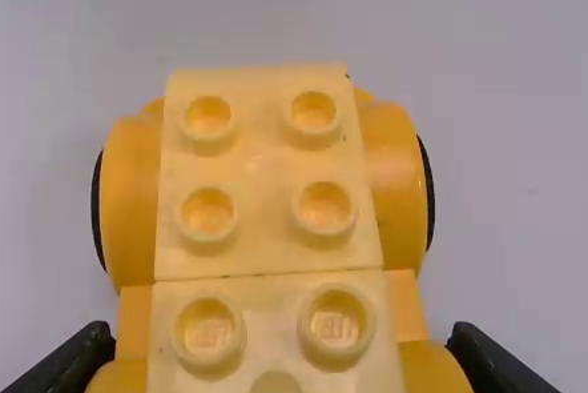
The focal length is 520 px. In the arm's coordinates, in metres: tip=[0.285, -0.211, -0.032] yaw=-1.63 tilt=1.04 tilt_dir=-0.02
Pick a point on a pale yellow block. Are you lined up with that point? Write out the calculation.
Pale yellow block: pixel (276, 383)
Spot straight below the gripper: (276, 353)
Gap right in the picture ≈ 0.002 m
Gap up in the picture ≈ -0.010 m
Picture right, in the arm's axes = (cos(yaw), sin(yaw)) = (cos(-1.63), sin(-1.63)) = (-0.059, -0.998)
Picture up, in the arm's axes = (-sin(yaw), cos(yaw)) = (0.998, -0.059)
Move = gap right * picture right + gap up * picture up = 0.002 * (-0.059, -0.998) + (-0.010) * (0.998, -0.059) = (-0.010, -0.001) m
Target = tip + move = (0.285, -0.211) + (-0.010, -0.001) = (0.275, -0.212) m
Length of the move = sqrt((-0.010)^2 + (-0.001)^2) = 0.010 m
Lined up (within 0.02 m)? 0.010 < 0.02, so yes
